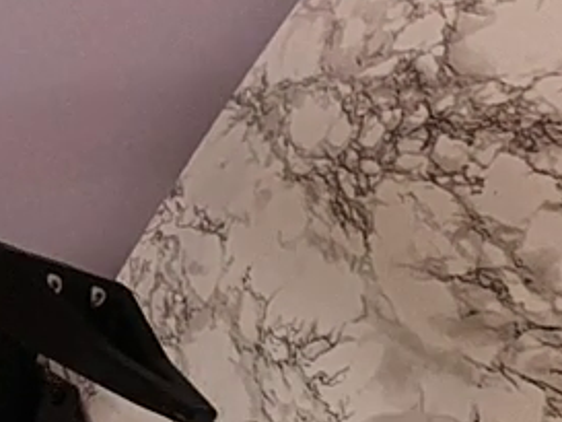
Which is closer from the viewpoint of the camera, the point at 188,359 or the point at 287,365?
the point at 287,365

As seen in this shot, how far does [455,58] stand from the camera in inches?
19.55

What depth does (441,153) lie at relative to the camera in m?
0.456

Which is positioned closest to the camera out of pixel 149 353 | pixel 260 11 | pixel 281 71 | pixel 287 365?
pixel 149 353

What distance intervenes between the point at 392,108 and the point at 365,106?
3.4cm

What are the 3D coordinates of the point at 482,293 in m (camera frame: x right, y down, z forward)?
(0.109, 0.044, 0.371)

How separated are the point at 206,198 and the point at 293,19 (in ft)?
0.741

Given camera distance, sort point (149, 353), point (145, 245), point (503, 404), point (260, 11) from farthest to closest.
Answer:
1. point (260, 11)
2. point (145, 245)
3. point (503, 404)
4. point (149, 353)

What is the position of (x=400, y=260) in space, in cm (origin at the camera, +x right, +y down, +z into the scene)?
(7.4, 3.0, 43.5)

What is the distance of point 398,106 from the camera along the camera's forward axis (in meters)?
0.524

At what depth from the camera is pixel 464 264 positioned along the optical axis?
15.44 inches

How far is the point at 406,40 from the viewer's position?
0.560m

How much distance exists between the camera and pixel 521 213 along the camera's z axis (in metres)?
0.377

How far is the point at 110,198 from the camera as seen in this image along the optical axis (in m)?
0.830

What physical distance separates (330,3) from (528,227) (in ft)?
1.387

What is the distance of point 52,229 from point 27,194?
2.05 inches

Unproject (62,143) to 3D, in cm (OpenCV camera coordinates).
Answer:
(-25.1, -8.1, 79.1)

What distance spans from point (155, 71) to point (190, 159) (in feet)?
0.396

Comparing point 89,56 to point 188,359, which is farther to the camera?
point 89,56

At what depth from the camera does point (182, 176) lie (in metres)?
0.779

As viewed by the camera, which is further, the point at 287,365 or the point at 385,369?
the point at 287,365

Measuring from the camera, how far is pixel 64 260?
0.826 meters

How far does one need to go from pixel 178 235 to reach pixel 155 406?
53.1 cm
